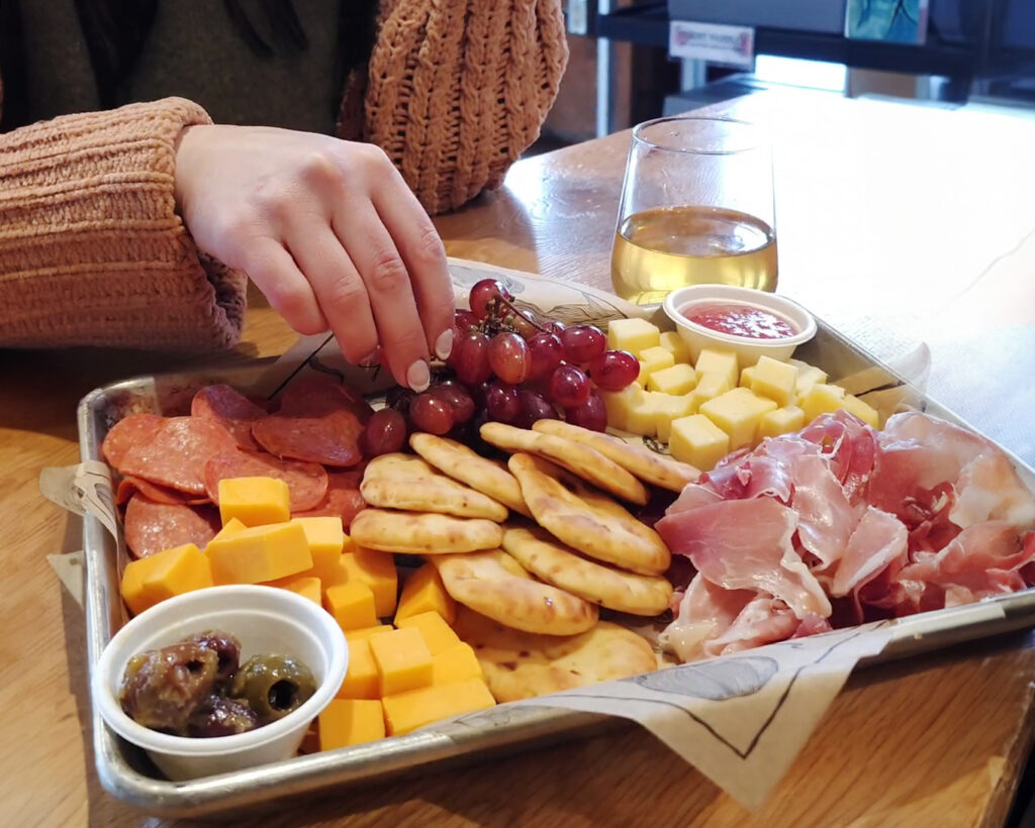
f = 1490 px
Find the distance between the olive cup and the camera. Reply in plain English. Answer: Measured from the camera, the olive cup is 18.9 inches away.
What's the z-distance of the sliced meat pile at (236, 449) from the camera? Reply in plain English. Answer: The sliced meat pile at (236, 449) is at a depth of 22.7 inches.
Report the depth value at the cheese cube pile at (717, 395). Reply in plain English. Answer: The estimated depth of the cheese cube pile at (717, 395) from the camera is 24.3 inches.
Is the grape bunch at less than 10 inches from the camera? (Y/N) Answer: N
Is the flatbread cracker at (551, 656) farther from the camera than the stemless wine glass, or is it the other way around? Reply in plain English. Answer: Of the flatbread cracker at (551, 656) and the stemless wine glass, the one sitting further away is the stemless wine glass.
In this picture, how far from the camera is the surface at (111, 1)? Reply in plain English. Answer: Relative to the camera, the surface at (111, 1) sits at a depth of 29.2 inches.
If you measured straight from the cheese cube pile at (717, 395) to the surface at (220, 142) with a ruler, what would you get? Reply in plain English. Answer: Measured point to point, the cheese cube pile at (717, 395) and the surface at (220, 142) are 8.9 inches apart.
